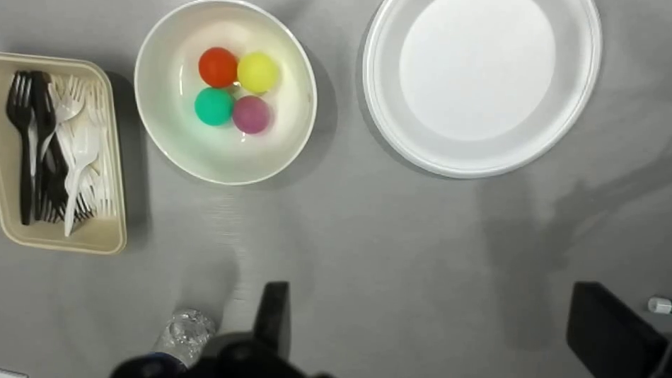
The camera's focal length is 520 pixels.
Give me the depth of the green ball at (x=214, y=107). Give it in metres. approximately 0.529 m
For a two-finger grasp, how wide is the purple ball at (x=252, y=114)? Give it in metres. approximately 0.041 m
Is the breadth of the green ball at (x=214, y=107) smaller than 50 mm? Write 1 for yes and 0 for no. 1
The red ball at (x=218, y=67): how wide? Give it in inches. approximately 1.5 in
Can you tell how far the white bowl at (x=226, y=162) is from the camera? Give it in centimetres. approximately 55.3 cm
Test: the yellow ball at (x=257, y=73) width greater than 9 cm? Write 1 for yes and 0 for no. 0
